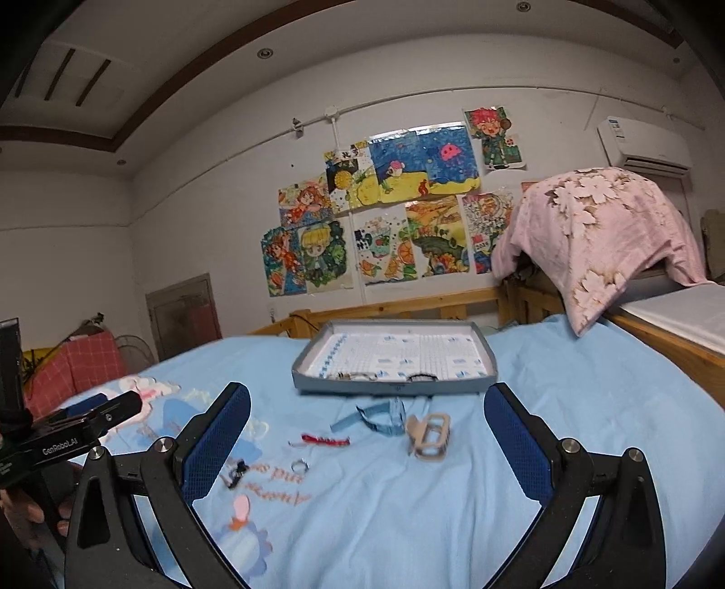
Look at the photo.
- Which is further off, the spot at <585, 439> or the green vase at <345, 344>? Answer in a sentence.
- I can't answer that: there isn't a green vase in the photo.
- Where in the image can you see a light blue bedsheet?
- <567, 408>
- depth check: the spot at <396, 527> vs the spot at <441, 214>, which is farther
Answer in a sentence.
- Of the spot at <396, 527> and the spot at <441, 214>, the more remote from the camera is the spot at <441, 214>.
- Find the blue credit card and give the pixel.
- No blue credit card in view, so I can't say.
